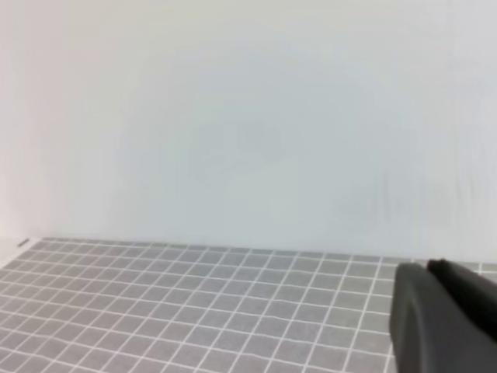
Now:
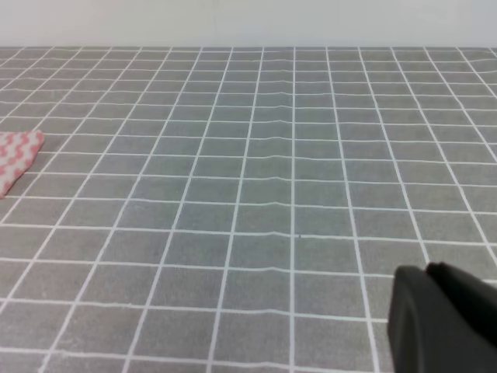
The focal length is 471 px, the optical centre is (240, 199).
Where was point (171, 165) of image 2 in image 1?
out of view
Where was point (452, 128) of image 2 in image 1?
out of view
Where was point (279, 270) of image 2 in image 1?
out of view
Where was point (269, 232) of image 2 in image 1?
out of view
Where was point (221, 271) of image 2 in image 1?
out of view
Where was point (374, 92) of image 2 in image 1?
out of view
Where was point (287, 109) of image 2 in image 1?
out of view
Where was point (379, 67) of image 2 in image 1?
out of view
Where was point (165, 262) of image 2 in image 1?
out of view
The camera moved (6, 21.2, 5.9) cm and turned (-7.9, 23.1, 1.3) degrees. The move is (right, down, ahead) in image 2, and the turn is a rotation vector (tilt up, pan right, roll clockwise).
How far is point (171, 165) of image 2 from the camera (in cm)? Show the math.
Same point in image 1: out of view, so can't triangulate
Estimated depth ≈ 42.8 cm
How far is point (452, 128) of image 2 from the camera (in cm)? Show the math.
Same point in image 1: out of view, so can't triangulate
Estimated depth ≈ 47.3 cm
